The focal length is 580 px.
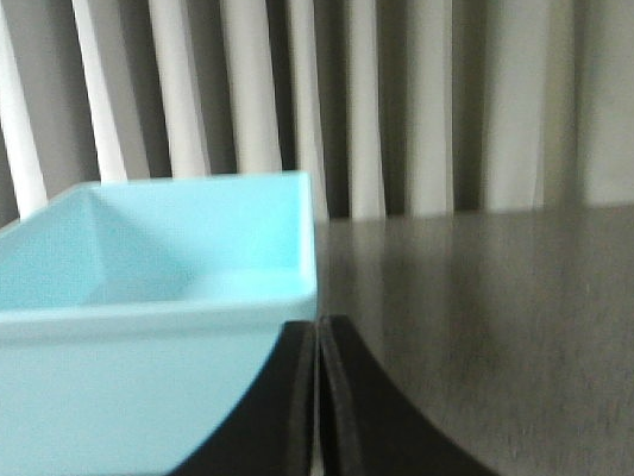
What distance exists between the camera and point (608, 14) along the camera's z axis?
0.686m

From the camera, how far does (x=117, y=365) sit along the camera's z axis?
31.2cm

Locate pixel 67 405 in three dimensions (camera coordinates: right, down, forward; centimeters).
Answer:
(-13.2, 8.8, 31.9)

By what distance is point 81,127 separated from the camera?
781mm

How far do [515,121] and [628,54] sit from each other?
15.3 centimetres

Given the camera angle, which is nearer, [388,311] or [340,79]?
[388,311]

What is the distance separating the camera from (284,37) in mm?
731

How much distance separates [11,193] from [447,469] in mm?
881

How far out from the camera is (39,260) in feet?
1.659

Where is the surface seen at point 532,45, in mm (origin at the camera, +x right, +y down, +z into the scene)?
(258, -231, 689)

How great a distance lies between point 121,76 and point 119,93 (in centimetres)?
2.1

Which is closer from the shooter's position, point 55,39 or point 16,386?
point 16,386

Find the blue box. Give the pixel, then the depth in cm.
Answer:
(138, 290), 58.7 cm

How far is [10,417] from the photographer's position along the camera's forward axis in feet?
1.052

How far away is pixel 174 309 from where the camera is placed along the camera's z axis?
0.301 m

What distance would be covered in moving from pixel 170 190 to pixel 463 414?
36.8 centimetres

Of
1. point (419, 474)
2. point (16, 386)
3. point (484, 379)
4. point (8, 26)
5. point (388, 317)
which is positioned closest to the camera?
point (419, 474)

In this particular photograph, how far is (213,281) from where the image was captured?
600 mm
